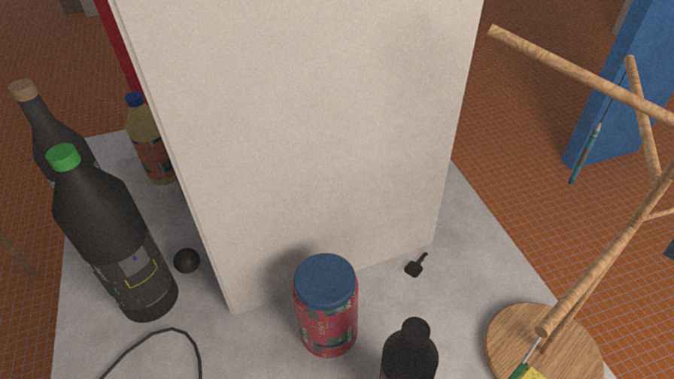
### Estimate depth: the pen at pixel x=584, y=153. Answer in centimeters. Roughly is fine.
58 cm

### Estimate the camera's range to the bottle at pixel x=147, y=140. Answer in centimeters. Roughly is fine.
82 cm

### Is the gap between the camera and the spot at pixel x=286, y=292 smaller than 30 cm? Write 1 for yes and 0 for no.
0

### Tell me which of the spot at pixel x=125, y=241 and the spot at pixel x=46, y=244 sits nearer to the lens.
The spot at pixel x=125, y=241

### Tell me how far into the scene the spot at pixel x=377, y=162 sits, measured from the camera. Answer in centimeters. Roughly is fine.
59 cm

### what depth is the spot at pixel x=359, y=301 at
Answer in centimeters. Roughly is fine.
71 cm

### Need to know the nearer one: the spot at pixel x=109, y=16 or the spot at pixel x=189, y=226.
The spot at pixel x=189, y=226

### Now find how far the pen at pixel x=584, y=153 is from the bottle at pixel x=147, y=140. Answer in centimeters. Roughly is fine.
70 cm

